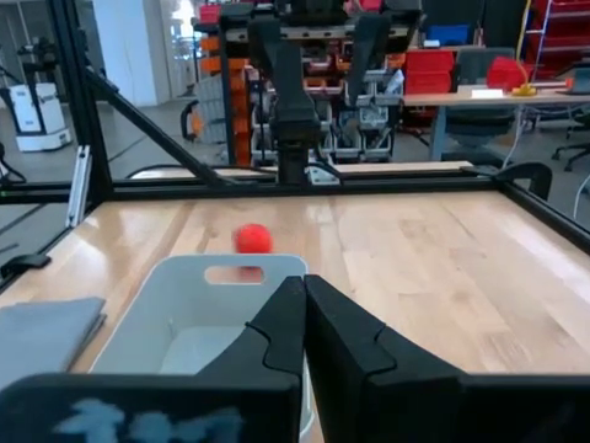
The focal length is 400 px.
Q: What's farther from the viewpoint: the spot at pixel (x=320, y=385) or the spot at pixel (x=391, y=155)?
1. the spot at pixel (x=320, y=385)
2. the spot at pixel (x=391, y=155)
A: 2
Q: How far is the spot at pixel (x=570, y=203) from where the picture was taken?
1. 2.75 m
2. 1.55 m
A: 1
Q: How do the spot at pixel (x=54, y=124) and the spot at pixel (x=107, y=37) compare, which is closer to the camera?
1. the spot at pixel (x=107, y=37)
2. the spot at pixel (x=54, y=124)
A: 2
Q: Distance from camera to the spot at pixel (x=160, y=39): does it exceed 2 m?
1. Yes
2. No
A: 1
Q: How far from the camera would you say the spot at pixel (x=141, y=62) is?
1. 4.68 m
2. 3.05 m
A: 1
